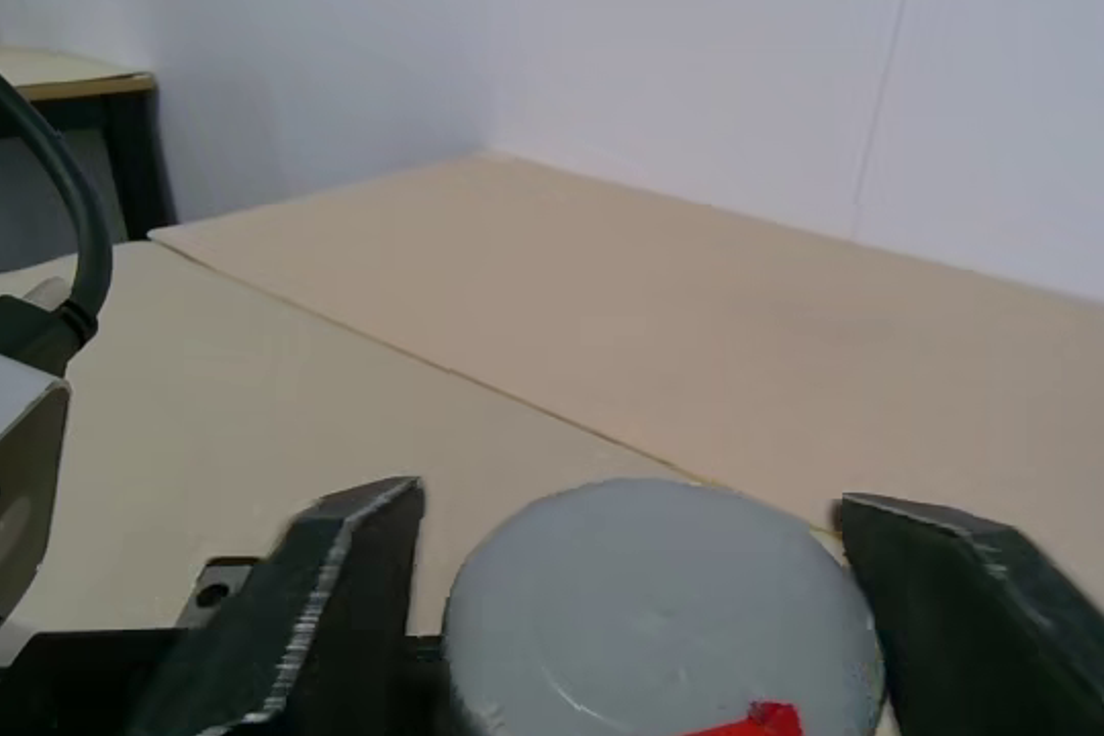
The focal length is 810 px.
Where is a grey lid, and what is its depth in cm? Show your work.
Pixel: (624, 618)
Opposite edges: (450, 674), (882, 674)
Apparent span = 882 − 450 = 432 px
Actual span ≈ 4.2 cm
Depth = focal length × actual span / apparent span = 810 × 4.2 / 432 = 7.9 cm
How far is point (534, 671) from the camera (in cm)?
7.6
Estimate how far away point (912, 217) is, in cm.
67.2
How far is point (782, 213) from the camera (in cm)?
73.3
